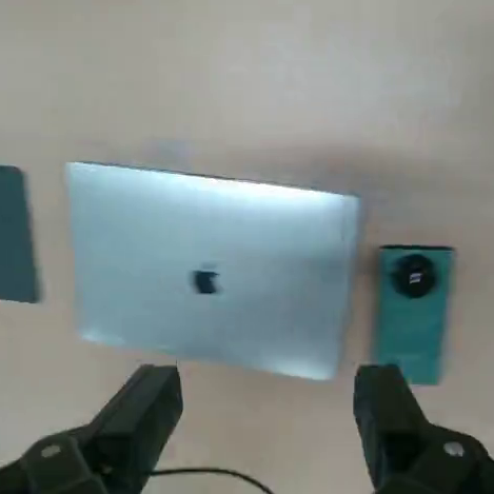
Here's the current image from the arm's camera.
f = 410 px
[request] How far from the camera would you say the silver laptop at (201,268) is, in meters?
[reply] 0.431 meters
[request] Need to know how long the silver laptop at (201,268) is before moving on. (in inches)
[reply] 11.9 inches
